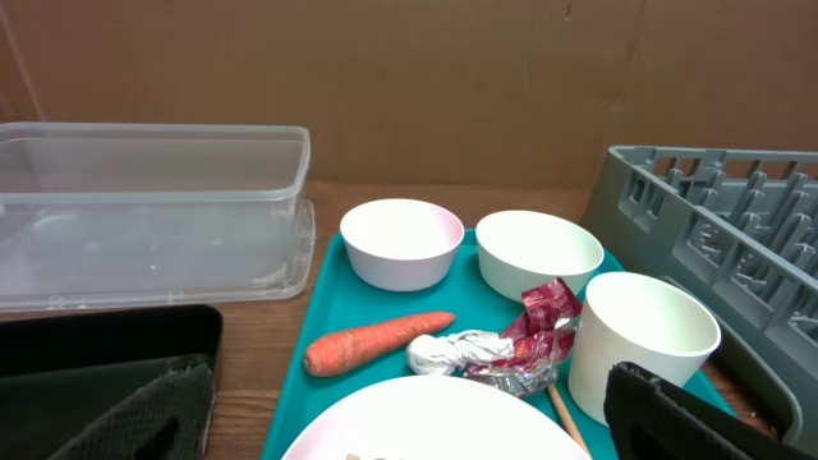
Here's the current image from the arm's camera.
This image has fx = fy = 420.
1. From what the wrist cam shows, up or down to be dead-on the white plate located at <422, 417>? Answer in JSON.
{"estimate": "down"}
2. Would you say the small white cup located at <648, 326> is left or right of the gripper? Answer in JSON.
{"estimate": "right"}
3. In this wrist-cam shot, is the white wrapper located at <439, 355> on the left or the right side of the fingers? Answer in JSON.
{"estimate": "right"}
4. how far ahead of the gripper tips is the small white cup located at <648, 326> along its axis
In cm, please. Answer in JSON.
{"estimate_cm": 15.6}
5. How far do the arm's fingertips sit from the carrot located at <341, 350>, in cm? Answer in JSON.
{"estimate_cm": 20.5}
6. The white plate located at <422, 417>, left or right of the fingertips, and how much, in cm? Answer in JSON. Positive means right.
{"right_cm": 0.8}
